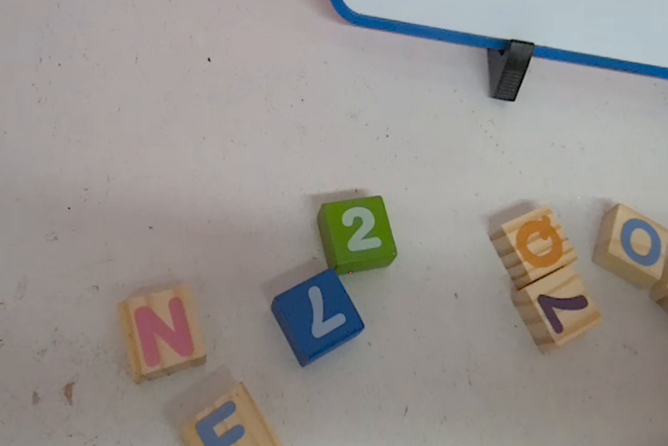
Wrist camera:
The z-distance from the camera to the block seen at <319, 322> is twenty-six centimetres.
The block seen at <319, 322> has a width of three centimetres.
